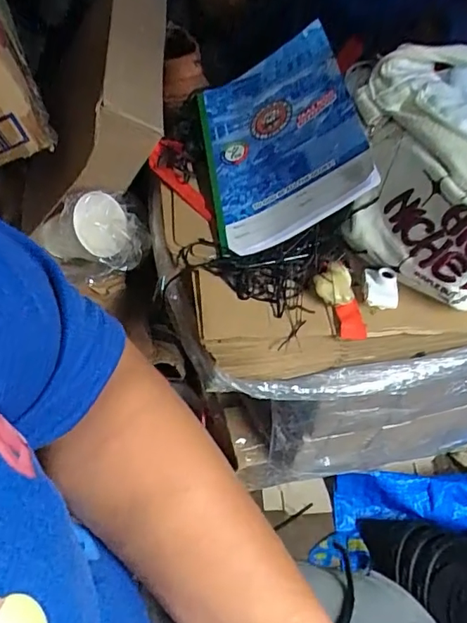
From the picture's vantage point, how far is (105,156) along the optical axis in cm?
56.0

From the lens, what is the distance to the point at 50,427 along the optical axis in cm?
25.3

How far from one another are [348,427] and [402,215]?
0.236 meters

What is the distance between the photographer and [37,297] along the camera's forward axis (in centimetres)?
23.5

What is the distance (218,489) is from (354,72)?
0.458m

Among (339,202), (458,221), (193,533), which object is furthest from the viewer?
(339,202)

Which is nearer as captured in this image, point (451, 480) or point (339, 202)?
point (339, 202)

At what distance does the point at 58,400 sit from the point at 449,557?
693 mm

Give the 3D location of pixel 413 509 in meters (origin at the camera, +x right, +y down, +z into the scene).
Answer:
(0.277, 0.306, 0.759)

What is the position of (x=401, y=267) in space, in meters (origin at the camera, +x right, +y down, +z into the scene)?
(0.152, -0.040, 0.444)

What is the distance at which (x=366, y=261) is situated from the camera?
47.2 centimetres

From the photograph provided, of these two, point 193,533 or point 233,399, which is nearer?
point 193,533

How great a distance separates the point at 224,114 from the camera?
55.7 cm

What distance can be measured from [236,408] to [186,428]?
0.372 metres

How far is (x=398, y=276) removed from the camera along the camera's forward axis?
46.8cm

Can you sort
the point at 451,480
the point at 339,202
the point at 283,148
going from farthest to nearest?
the point at 451,480
the point at 283,148
the point at 339,202

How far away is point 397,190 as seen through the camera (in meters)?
0.440

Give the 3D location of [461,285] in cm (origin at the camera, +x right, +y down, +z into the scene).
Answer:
(19.2, -2.2, 41.4)

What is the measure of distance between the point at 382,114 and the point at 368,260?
133 millimetres

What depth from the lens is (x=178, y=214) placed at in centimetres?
53.4

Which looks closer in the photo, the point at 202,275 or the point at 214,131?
the point at 202,275

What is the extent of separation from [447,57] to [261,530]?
1.457 ft

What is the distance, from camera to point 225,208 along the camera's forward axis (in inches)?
20.07
